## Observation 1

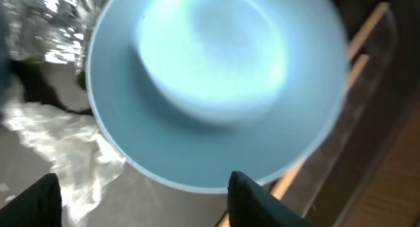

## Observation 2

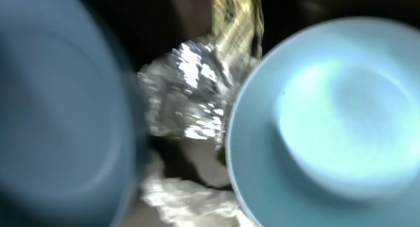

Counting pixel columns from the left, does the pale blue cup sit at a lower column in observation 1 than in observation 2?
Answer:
yes
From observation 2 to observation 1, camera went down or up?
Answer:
down
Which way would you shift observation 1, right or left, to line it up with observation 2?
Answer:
right
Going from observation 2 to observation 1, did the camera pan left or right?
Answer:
right
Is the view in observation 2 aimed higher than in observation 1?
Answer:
yes
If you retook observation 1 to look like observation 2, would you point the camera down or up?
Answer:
up
